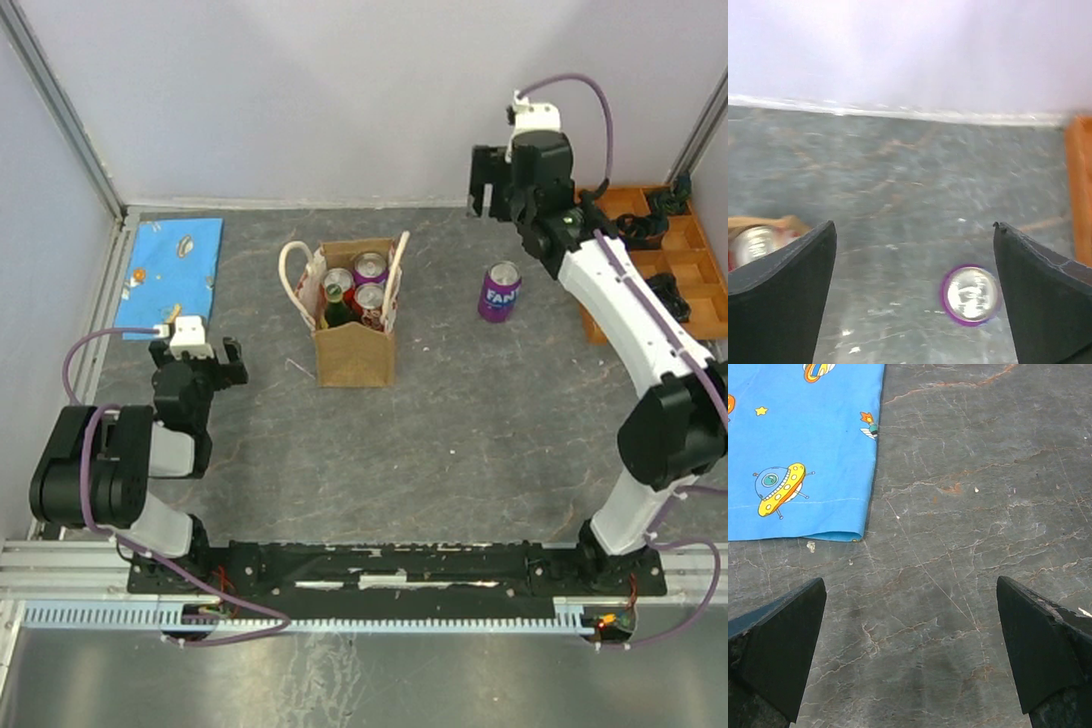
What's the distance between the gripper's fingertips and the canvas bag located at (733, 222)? ~27 centimeters
